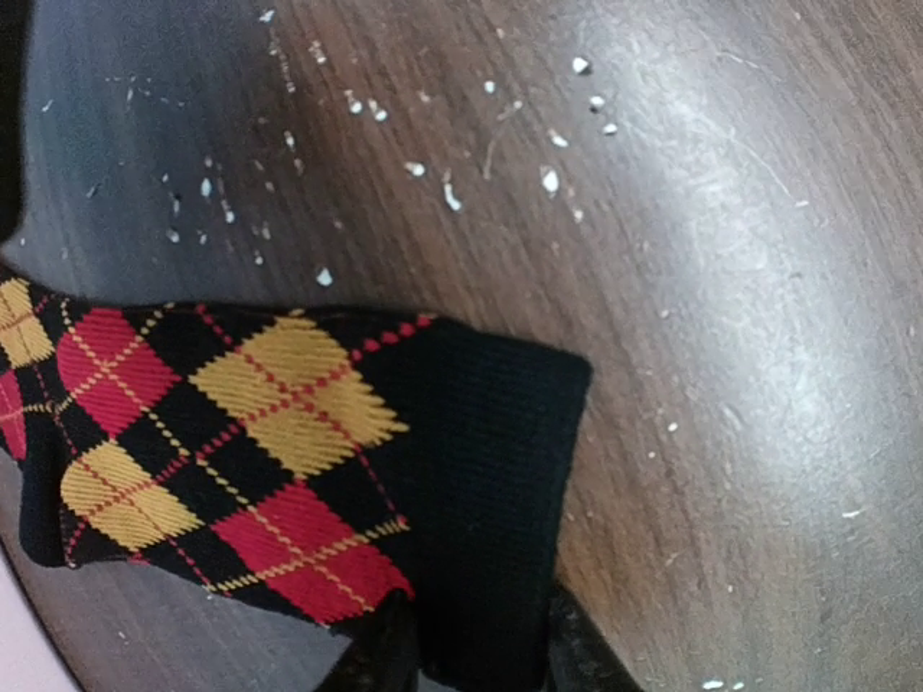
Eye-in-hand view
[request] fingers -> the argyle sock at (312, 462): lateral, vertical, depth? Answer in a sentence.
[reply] The TCP reaches the argyle sock at (312, 462) after a tool-frame translation of 3 cm to the left, 3 cm up and 1 cm forward.
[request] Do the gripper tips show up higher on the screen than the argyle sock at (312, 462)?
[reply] No.
